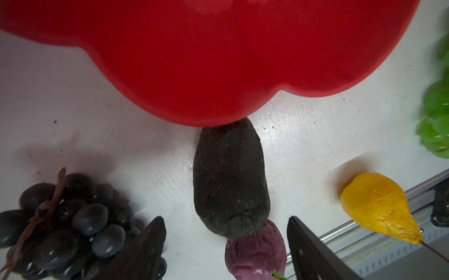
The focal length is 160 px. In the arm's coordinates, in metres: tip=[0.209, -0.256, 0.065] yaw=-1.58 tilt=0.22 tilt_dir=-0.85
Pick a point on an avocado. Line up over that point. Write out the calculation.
Avocado: at (229, 180)
Going straight down, the gripper lands at: (222, 220)
Error right in the image ≈ 0.005 m
Error up in the image ≈ 0.025 m
Image right, in the arm's axes = (cos(yaw), sin(yaw)) = (cos(-1.58), sin(-1.58)) = (-0.009, -1.000)
Image up, in the arm's axes = (-sin(yaw), cos(yaw)) = (1.000, -0.009)
Move = error right × image right + error up × image up = 0.005 × (-0.009, -1.000) + 0.025 × (1.000, -0.009) = (0.025, -0.005) m
New position = tip + move = (0.209, -0.256) + (0.025, -0.005) = (0.234, -0.261) m
Distance to move = √(0.025² + (-0.005)²) = 0.025 m
Lined up to begin with (within 0.02 m)? 0.025 ≥ 0.02, so no
